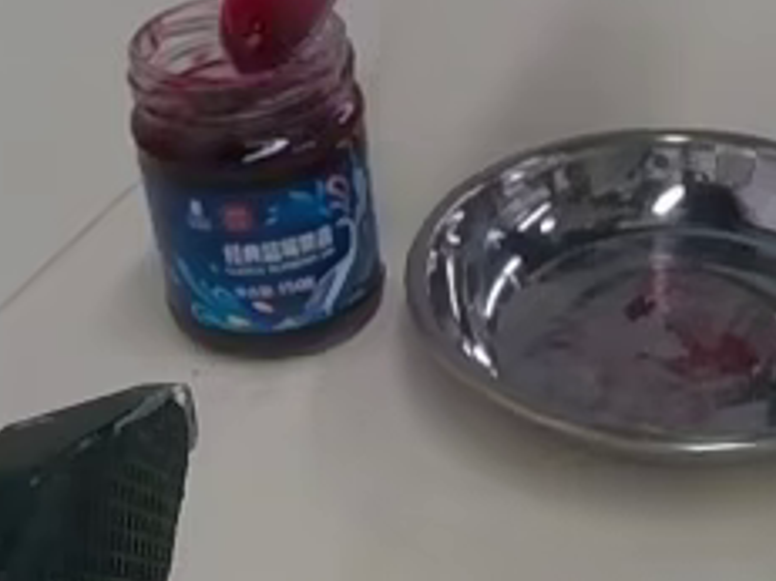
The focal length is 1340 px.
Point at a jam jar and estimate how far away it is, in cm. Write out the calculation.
Pixel: (253, 159)
Edges: (146, 188), (362, 161)
Apparent size = √((362 − 146)² + (188 − 161)²) = 218 px
Actual size ≈ 5.1 cm
Depth = focal length × actual size / apparent size = 1340 × 5.1 / 218 = 31.3 cm
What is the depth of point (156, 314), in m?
0.355
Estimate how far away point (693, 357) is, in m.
0.336
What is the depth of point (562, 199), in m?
0.369
